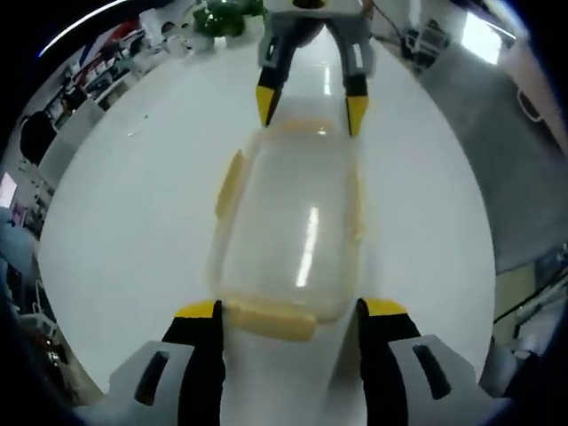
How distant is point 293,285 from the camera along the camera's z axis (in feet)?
0.422

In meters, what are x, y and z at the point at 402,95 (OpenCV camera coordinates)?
(0.199, -0.208, 0.240)

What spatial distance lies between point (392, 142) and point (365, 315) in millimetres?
189

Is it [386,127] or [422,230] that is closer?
[422,230]

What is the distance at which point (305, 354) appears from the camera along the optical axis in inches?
4.18

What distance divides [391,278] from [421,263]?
33 millimetres

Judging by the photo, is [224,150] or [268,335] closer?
[268,335]

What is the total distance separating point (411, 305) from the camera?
0.372 feet

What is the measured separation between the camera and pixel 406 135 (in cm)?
19.2

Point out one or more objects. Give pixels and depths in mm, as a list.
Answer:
- white round table (133,204): 174 mm

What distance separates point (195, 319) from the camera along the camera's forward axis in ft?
0.262

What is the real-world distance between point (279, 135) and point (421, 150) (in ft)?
0.570

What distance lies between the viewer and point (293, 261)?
136mm

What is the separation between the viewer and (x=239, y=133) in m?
0.205

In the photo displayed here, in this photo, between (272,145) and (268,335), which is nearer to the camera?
(268,335)

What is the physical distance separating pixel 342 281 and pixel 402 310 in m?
0.054

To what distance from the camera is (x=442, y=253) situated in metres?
0.128

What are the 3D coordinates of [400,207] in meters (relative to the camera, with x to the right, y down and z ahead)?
(0.101, -0.005, 0.151)
